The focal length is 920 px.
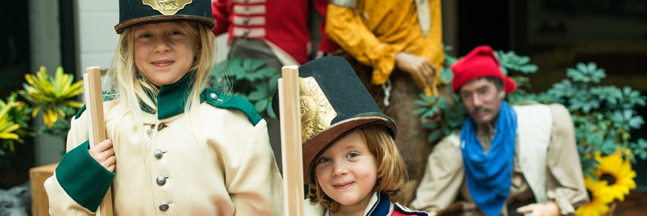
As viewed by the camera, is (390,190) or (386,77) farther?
(386,77)

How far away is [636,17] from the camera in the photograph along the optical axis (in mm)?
7426

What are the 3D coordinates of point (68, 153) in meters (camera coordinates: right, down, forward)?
(-0.73, 0.13, 2.65)

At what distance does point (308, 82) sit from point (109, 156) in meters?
0.61

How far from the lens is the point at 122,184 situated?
268 centimetres

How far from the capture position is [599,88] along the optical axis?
5.22 metres

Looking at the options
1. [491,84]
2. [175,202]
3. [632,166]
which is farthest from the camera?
[632,166]

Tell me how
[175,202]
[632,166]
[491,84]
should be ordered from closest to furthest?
[175,202], [491,84], [632,166]

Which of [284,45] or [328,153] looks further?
[284,45]

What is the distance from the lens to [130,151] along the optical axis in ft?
8.79

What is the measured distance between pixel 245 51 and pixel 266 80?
0.75 ft

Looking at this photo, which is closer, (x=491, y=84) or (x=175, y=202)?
(x=175, y=202)

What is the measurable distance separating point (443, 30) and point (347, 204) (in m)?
4.42

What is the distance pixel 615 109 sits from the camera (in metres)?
5.21

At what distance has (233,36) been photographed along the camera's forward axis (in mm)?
5246

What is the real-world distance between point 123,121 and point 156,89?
0.47ft

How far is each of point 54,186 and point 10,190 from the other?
2.10 metres

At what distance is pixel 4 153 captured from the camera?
4.64 metres

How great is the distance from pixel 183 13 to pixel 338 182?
660 mm

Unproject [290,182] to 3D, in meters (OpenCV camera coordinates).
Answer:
(-0.08, 0.18, 2.28)

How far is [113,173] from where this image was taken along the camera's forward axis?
8.63 feet

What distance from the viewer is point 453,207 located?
4941 millimetres

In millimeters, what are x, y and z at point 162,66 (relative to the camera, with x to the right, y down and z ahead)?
(-469, -120, 2688)
